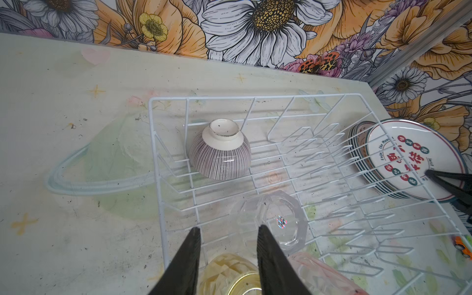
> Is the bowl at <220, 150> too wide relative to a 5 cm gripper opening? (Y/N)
Y
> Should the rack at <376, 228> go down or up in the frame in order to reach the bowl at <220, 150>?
up
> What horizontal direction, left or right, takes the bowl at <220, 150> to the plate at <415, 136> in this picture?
right
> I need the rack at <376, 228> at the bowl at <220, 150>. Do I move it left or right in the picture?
left
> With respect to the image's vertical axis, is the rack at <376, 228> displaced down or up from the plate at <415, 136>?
down
